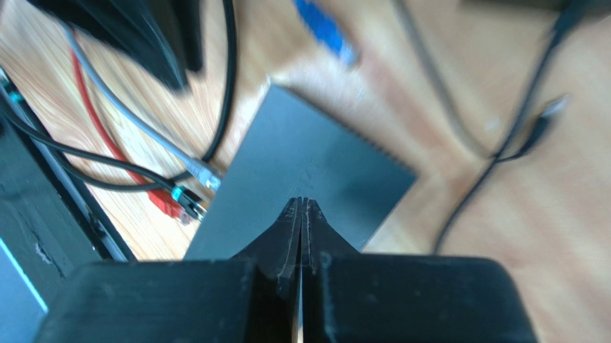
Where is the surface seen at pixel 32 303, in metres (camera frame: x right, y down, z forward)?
(-0.311, 0.154, 0.352)

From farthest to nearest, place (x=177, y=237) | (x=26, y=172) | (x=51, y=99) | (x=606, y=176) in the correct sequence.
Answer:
1. (x=26, y=172)
2. (x=51, y=99)
3. (x=177, y=237)
4. (x=606, y=176)

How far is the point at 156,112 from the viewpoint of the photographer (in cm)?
24.9

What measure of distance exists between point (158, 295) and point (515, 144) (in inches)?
7.55

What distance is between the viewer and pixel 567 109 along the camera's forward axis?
157 mm

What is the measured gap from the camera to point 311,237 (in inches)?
3.78

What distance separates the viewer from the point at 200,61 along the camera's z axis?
0.178m

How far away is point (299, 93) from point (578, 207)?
0.171 meters

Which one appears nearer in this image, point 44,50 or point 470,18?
point 470,18

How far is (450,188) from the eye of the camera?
0.183 metres

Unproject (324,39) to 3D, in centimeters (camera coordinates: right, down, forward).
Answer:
(1.4, -7.6, 17.9)

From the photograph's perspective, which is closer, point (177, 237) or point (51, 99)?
point (177, 237)

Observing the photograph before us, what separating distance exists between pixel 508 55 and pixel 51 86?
0.368 metres

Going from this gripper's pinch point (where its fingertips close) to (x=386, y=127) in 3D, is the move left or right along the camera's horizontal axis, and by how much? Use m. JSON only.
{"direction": "right", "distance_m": 0.053}

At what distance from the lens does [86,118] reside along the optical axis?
278 mm

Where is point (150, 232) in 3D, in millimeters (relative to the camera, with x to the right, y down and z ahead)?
(-136, 56, 276)

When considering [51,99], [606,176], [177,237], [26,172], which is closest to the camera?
[606,176]

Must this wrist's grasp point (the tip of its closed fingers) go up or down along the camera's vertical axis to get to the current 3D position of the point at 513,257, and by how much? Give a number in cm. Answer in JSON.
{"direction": "down", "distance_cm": 3.4}

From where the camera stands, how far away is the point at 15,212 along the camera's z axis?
0.332 m

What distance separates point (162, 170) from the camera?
0.258m

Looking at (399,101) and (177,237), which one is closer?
(399,101)

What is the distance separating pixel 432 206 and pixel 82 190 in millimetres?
319

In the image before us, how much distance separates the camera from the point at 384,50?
18.2cm

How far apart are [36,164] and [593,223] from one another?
1.484 ft

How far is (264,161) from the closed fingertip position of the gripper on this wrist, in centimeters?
5.4

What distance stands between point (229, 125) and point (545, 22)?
0.641 ft

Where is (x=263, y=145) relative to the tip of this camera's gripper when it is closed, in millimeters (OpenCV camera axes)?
(-23, -33, 42)
